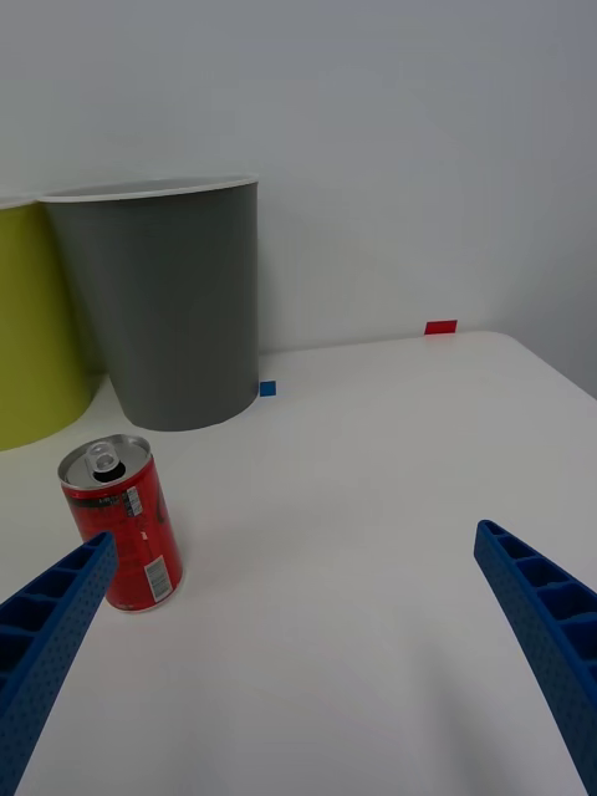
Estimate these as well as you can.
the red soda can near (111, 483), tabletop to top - 10 centimeters.
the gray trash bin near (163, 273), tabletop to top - 23 centimeters.
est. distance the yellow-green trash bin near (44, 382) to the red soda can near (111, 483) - 29 centimeters.
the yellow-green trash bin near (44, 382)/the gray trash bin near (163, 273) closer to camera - The gray trash bin.
